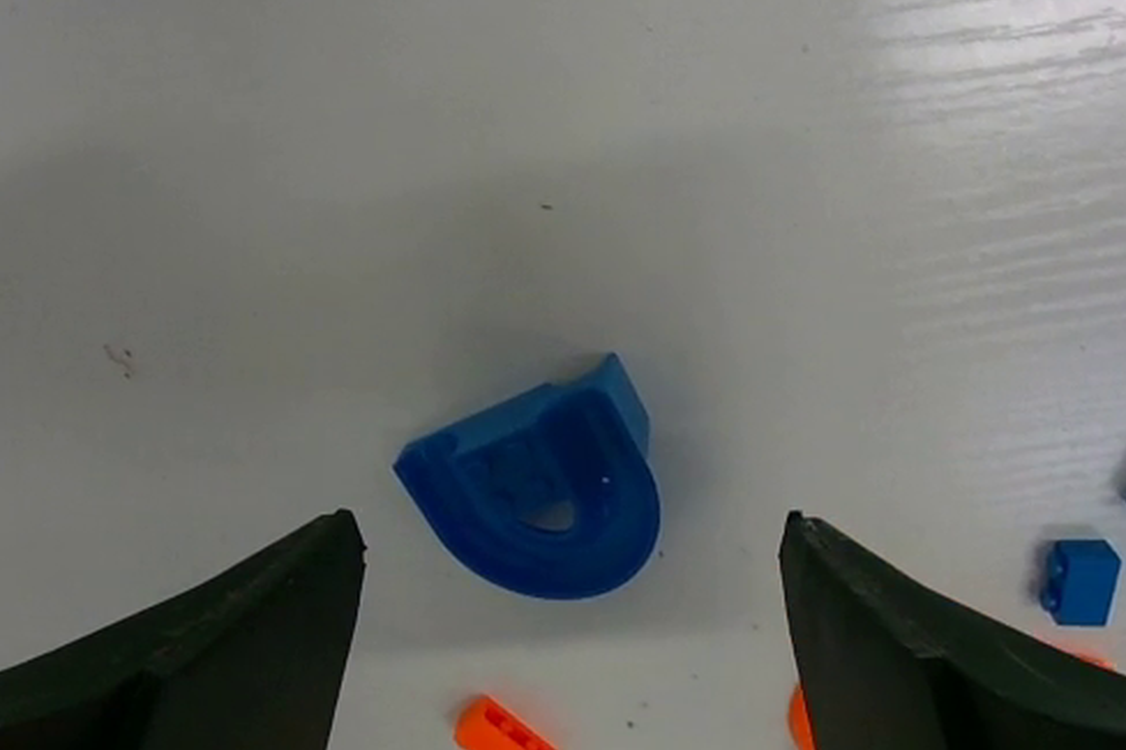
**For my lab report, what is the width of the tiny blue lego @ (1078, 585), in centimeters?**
1.3 cm

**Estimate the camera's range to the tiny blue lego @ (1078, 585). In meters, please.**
0.176 m

